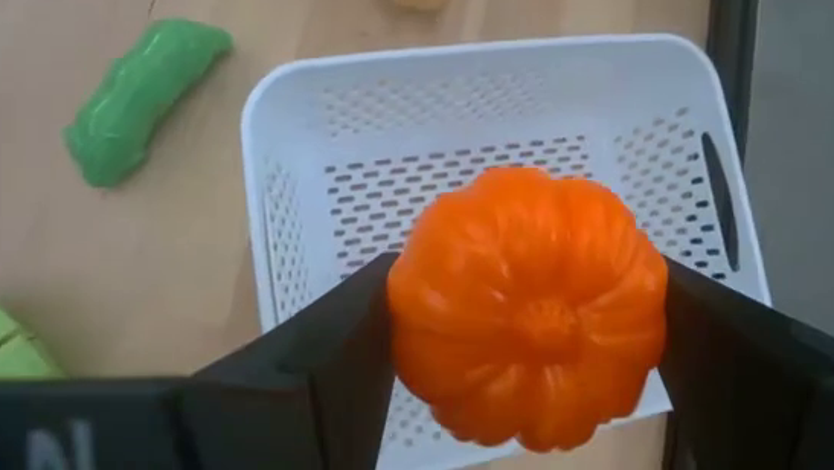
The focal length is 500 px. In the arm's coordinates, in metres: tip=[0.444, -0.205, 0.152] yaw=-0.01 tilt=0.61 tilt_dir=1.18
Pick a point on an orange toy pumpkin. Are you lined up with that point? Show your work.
Orange toy pumpkin: at (528, 280)
Going straight down, the gripper lands at: (511, 279)
Gap right in the image ≈ -0.006 m, after correcting for the viewing angle (in raw pixels, the point is right of the landing spot)
Gap up in the image ≈ -0.001 m
Image right, in the arm's axes = (cos(yaw), sin(yaw)) = (cos(-0.01), sin(-0.01)) = (1.000, -0.010)
Image up, in the arm's axes = (-sin(yaw), cos(yaw)) = (0.010, 1.000)
Move = gap right × image right + gap up × image up = -0.006 × (1.000, -0.010) + (-0.001) × (0.010, 1.000) = (-0.006, -0.001) m
New position = tip + move = (0.444, -0.205) + (-0.006, -0.001) = (0.438, -0.206) m
Length of the move = √((-0.006)² + (-0.001)²) = 0.006 m
Lined up (within 0.02 m)? 0.006 < 0.02, so yes
